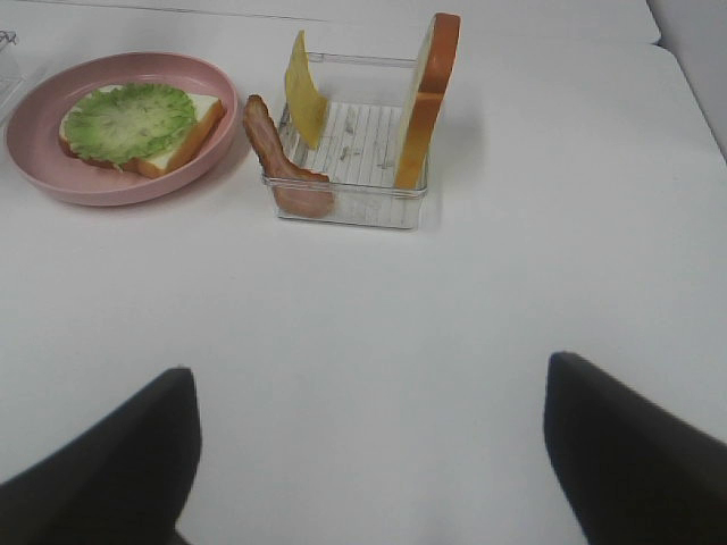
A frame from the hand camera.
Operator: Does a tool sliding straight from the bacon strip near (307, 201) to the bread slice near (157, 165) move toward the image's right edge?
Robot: No.
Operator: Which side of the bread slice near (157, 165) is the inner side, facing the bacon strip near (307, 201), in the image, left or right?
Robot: Right.
